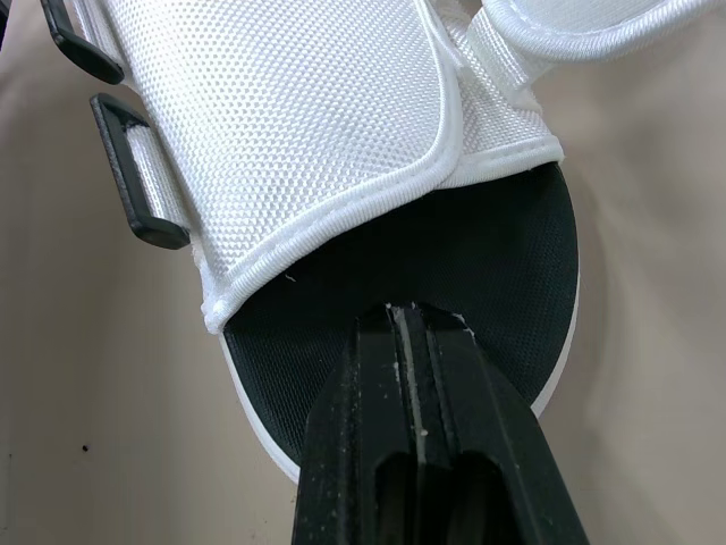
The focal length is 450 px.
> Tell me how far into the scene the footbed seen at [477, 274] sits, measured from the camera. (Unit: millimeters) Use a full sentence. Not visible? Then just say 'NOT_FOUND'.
The distance from the camera to the footbed seen at [477, 274] comes out to 109 millimeters.
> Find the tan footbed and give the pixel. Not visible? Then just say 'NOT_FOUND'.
NOT_FOUND
